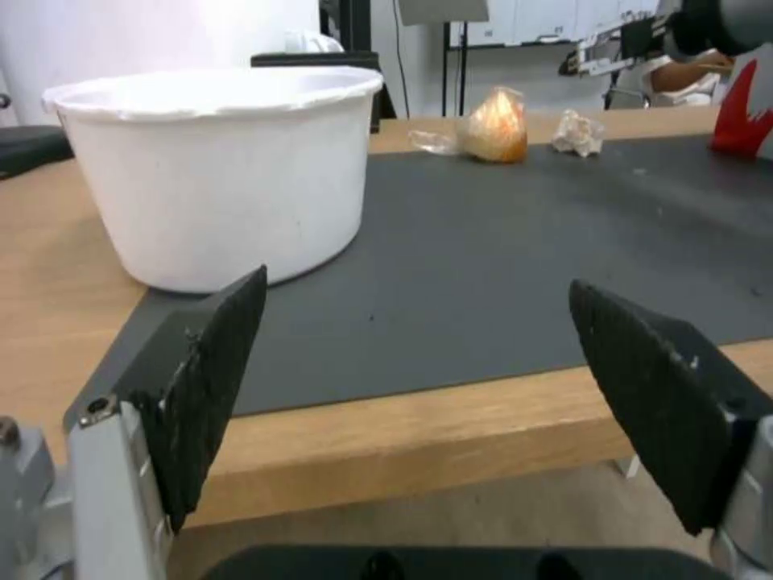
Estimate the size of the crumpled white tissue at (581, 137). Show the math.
True span ≈ 6.0 cm
Edges: (557, 127), (601, 146)
Span in the image = √((601 − 557)² + (146 − 127)²) = 48 px
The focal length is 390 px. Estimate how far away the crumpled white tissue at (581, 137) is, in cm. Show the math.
Distance = focal length × true span / span in the image = 390 × 6.0 / 48 = 48.8 cm
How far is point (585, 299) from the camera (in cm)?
11.3
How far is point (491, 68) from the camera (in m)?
2.906
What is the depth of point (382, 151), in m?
0.550
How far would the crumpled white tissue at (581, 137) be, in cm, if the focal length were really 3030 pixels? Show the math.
Distance = focal length × true span / span in the image = 3030 × 6.0 / 48 = 378.8 cm
